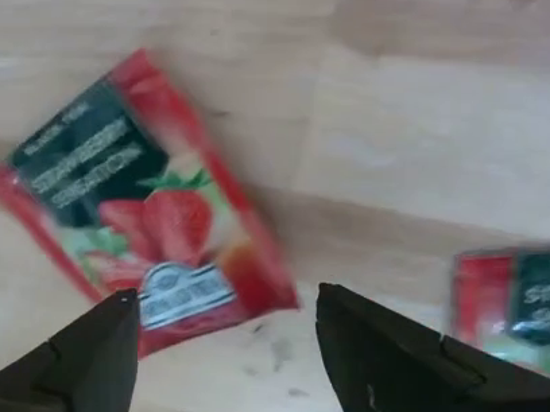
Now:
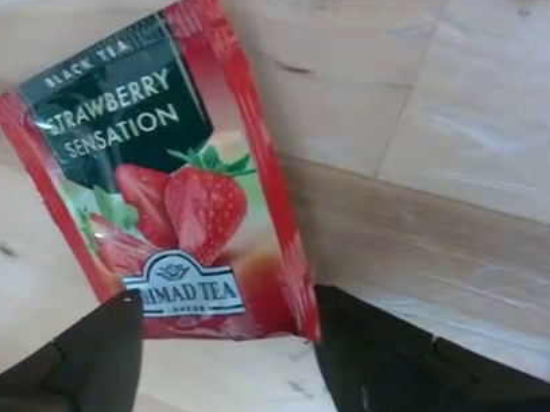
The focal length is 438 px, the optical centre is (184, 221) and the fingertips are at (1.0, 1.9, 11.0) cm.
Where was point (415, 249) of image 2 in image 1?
[327, 244]
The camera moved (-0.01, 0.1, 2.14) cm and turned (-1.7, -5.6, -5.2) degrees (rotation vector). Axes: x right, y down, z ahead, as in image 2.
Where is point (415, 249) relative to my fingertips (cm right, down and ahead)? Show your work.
Match in image 1: (327, 244)
Lens distortion: small
With the camera's turn undone = (327, 244) rotated by (1.7, 5.6, 5.2) degrees = (374, 247)
Parallax in x = 374 - 415 = -41 px
Pixels from centre = 374 - 184 = 190 px
Depth = (focal length * move right - pixels from centre * move ahead) / parallax = (438 * (-0.01) - 190 * 2.14) / (-41) = (-4.38 - 406.6) / (-41) = -410.98 / (-41) = 10.0 cm
Right of the camera = (x - centre x) * depth / focal length = (415 - 184) * 10.0 / 438 = 5.3 cm
Down from the camera = (y - centre y) * depth / focal length = (249 - 221) * 10.0 / 438 = 0.6 cm
Offset = (right, down, depth) - fingertips = (5.3, 0.6, 10.0) - (1.0, 1.9, 11.0) = (4.3, -1.3, -1.0) cm
Between the fingers? maybe
